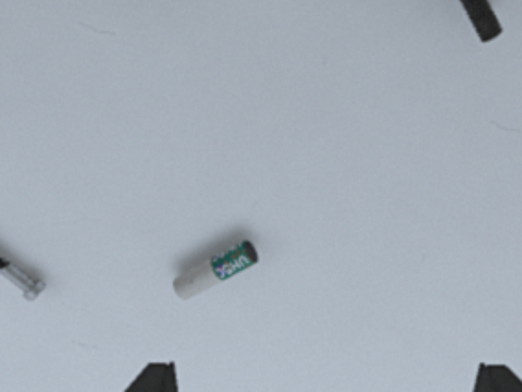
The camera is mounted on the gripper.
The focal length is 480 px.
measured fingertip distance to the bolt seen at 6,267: 221 millimeters
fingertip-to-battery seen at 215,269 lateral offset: 53 millimeters left
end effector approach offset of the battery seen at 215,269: 119 millimeters
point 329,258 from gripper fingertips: 139 millimeters
